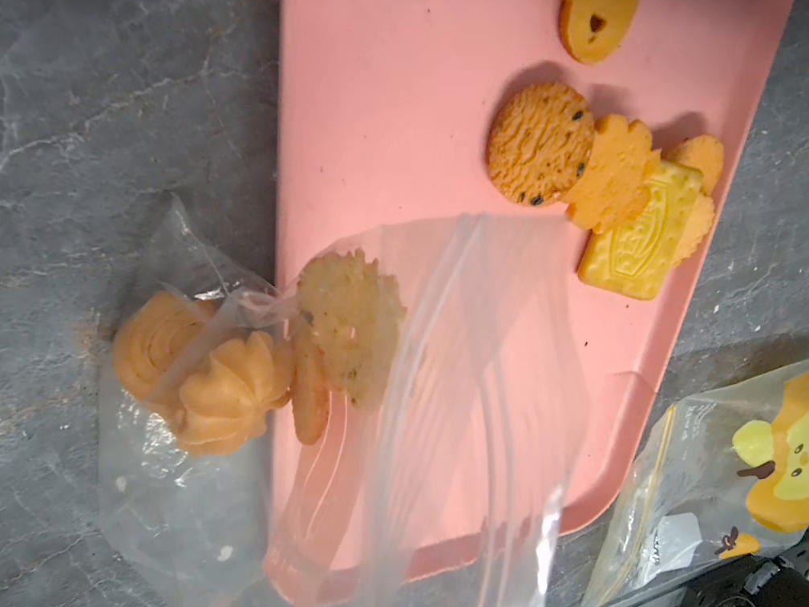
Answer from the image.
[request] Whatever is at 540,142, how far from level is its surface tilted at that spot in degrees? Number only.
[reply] 18
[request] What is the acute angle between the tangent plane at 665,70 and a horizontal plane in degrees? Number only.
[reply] 1
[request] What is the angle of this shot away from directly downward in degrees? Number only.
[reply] 35
